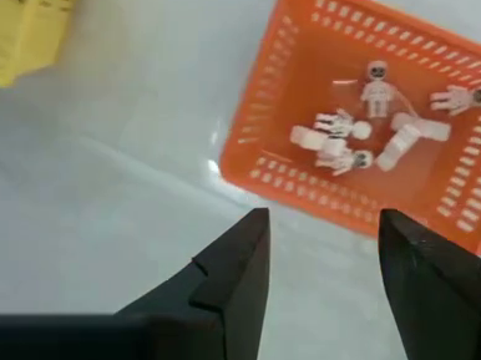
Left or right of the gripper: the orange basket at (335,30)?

Right

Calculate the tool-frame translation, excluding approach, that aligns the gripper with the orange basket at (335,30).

Right: 1.3 cm, then up: 4.5 cm

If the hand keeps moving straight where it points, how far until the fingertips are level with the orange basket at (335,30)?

16.5 cm

